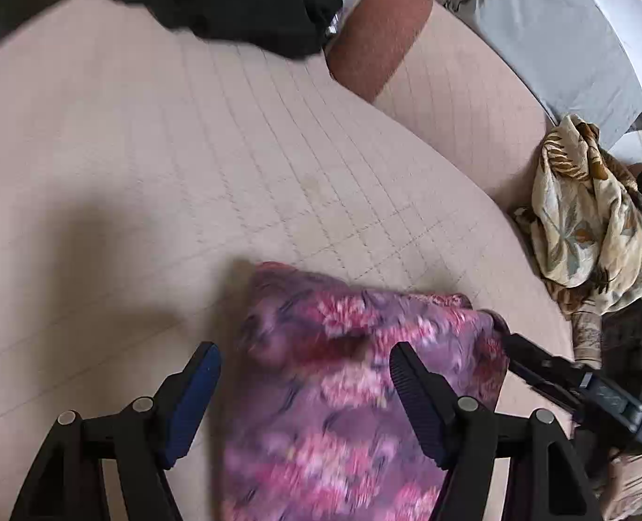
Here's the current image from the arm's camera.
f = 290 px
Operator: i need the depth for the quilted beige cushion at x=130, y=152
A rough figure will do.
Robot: roughly 17 cm
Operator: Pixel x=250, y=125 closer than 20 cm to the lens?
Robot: no
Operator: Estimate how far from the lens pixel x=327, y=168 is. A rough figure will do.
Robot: roughly 27 cm
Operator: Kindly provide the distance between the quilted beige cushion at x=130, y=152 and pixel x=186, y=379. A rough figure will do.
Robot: roughly 18 cm
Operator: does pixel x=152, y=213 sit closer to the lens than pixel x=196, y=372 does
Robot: no
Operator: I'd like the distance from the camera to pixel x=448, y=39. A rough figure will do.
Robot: roughly 33 cm
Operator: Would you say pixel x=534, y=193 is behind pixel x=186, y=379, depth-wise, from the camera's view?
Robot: yes
